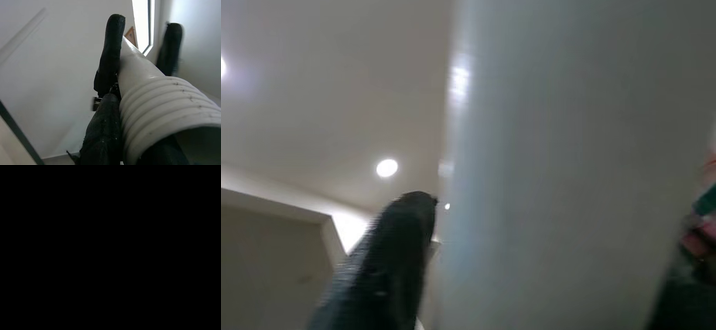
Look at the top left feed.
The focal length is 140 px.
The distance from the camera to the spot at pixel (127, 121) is 6.3cm.
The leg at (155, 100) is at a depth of 6.2cm.
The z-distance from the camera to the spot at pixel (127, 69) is 10.5cm.
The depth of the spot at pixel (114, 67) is 10.8cm.
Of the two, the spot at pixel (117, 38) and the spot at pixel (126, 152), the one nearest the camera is the spot at pixel (126, 152).
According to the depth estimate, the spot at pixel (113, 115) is 6.4cm from the camera.
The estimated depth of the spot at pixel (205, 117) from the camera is 6.3cm.
